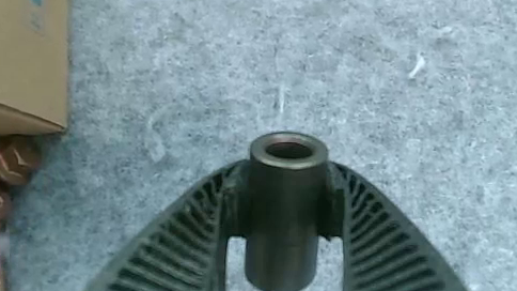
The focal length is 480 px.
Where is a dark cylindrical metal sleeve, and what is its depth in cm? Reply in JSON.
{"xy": [286, 175], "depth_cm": 10.8}
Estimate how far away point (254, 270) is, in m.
0.120
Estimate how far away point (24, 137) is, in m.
0.191
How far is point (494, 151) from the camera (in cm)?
19.5
